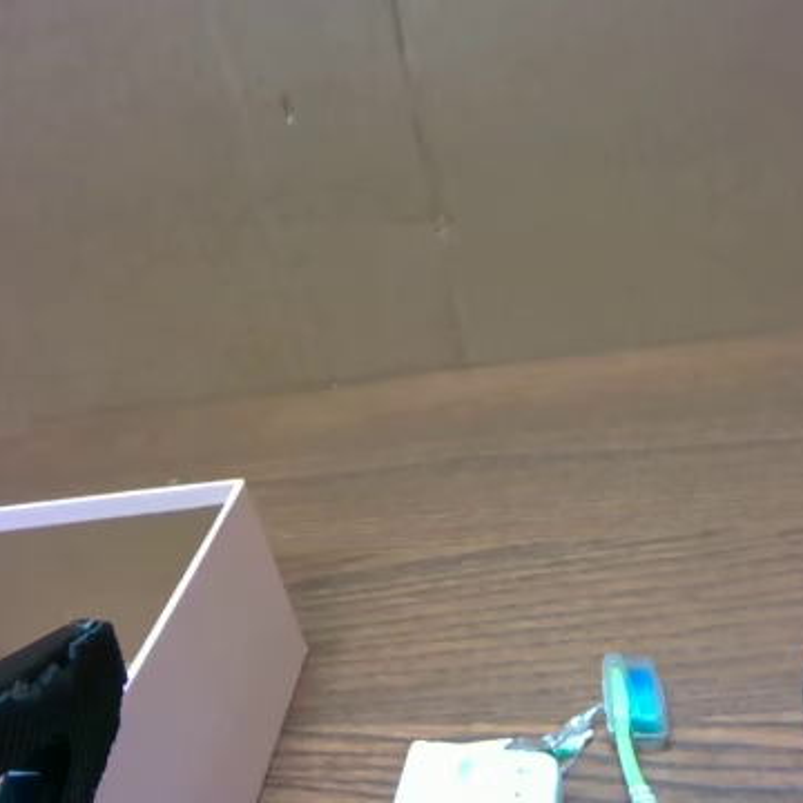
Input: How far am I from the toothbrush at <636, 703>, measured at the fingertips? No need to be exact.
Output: 22 cm away.
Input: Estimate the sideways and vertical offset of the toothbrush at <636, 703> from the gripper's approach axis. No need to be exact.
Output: It's 7 cm to the right and 16 cm down.
